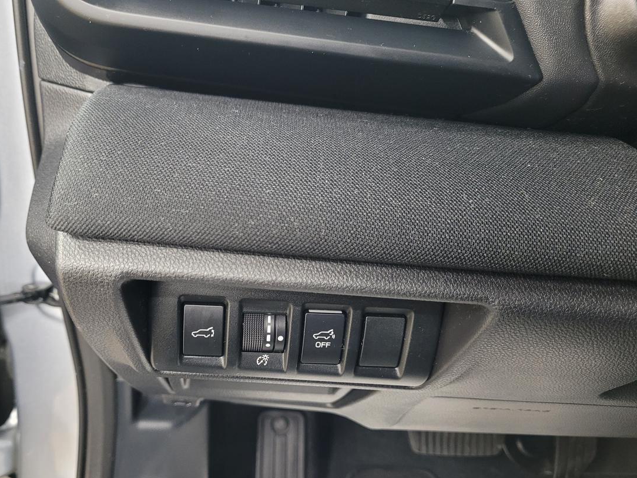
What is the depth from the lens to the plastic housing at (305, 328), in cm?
32.8
